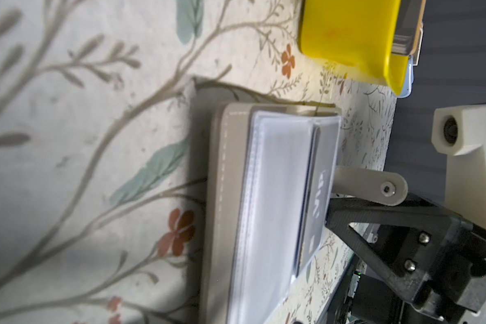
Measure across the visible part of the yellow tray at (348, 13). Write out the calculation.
True span ≈ 4.0 cm
Edges: (303, 12), (397, 15)
Span in pixels = √((397 - 303)² + (15 - 12)²) = 94 px
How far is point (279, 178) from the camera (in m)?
0.114
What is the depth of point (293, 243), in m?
0.149
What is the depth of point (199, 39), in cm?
7.8
